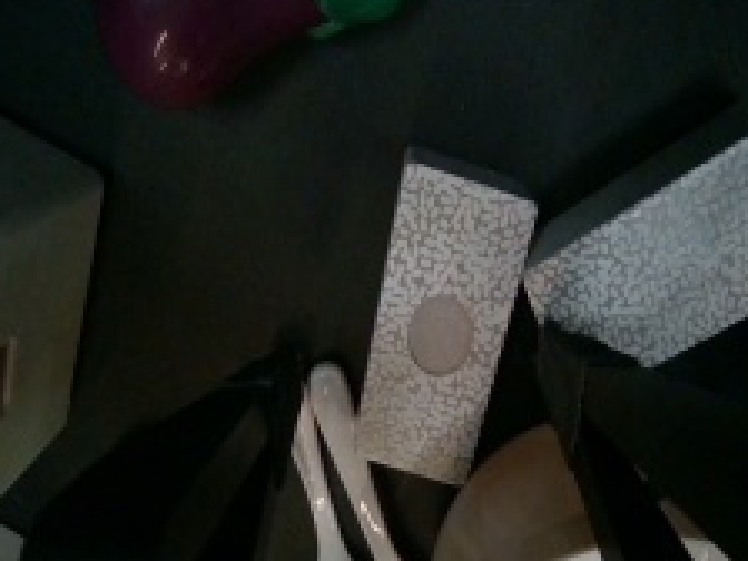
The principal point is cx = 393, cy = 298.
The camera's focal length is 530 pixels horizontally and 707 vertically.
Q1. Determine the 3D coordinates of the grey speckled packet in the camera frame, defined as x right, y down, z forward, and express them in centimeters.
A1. (1.4, 0.5, 14.8)

